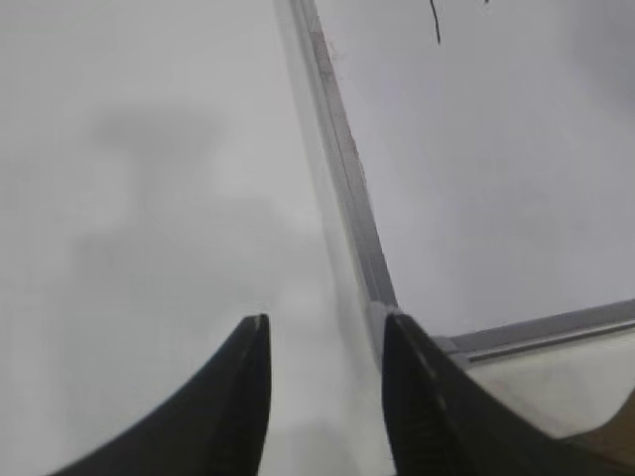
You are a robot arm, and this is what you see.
| larger camera distance the point at (x=495, y=268) or the thin black stroke located at (x=437, y=20) | the thin black stroke located at (x=437, y=20) |
| the point at (x=173, y=216) depth value | 34.4 cm |
| the point at (x=4, y=263) camera depth | 33.2 cm |
| farther of the point at (x=620, y=422) and the point at (x=266, y=419) | the point at (x=620, y=422) |
| the point at (x=422, y=305) distance to camera | 31.5 cm |
| lens-to-point at (x=572, y=361) distance | 30.0 cm |
